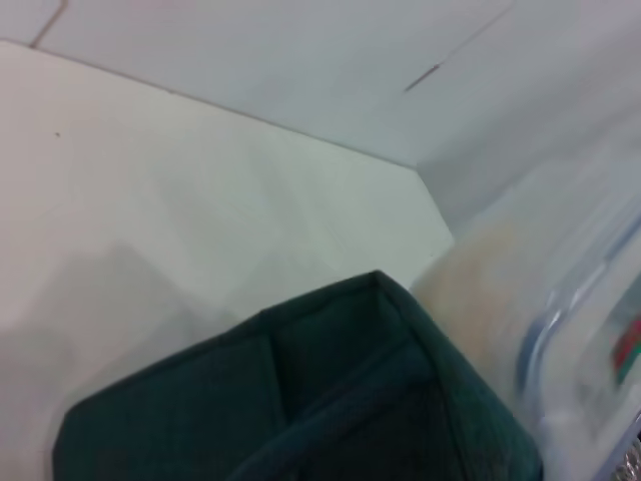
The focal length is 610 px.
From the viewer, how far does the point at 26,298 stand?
0.30 meters

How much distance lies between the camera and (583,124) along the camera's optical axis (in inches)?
40.68

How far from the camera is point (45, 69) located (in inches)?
15.73

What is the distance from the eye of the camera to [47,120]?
0.38 meters

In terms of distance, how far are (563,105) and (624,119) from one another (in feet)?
0.90

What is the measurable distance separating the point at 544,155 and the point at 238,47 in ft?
2.56

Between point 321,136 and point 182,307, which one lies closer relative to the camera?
point 182,307

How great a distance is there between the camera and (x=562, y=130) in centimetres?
102.0

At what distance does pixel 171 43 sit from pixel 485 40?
1.133ft

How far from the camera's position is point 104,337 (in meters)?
0.33

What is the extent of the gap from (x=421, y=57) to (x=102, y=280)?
16.04 inches

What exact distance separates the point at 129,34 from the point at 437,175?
62.9 cm

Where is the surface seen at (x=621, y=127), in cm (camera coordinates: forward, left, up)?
(115.1, -57.4, 21.6)

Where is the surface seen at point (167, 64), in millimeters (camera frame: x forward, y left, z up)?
(467, 111, 136)

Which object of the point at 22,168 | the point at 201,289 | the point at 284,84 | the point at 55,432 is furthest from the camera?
the point at 284,84

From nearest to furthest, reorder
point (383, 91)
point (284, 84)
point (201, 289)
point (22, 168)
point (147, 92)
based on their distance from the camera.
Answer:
point (22, 168)
point (201, 289)
point (147, 92)
point (284, 84)
point (383, 91)

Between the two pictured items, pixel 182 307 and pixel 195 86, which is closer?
pixel 182 307

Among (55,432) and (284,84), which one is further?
(284,84)

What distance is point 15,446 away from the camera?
0.866 ft

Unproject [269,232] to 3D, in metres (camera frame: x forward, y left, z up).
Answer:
(0.513, 0.037, 0.009)

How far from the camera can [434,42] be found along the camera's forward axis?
600 millimetres

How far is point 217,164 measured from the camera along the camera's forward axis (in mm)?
502

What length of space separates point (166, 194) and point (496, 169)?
76.4 cm
